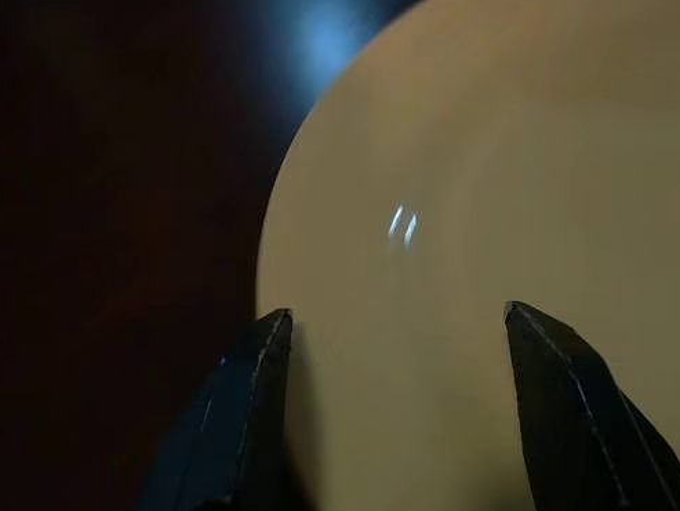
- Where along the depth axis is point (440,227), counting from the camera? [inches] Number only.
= 5.1
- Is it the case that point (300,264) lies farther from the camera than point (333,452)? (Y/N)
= Y
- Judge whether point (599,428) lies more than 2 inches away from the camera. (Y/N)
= Y
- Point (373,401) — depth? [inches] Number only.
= 4.1
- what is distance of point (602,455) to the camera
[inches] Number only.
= 2.6
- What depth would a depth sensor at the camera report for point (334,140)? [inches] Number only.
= 5.3
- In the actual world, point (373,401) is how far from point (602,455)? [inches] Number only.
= 1.8
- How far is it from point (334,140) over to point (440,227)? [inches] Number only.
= 1.3
